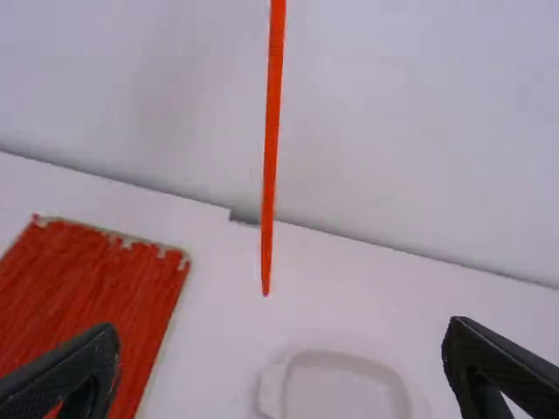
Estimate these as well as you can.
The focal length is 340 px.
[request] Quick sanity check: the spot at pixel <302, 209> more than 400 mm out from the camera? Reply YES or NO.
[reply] YES
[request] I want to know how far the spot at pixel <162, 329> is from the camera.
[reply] 481 mm
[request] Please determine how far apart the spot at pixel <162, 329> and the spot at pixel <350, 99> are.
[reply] 432 mm
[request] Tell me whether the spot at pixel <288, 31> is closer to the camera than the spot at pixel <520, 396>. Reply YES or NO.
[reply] NO
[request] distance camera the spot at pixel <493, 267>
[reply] 739 mm
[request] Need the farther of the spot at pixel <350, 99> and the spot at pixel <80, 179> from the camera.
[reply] The spot at pixel <80, 179>
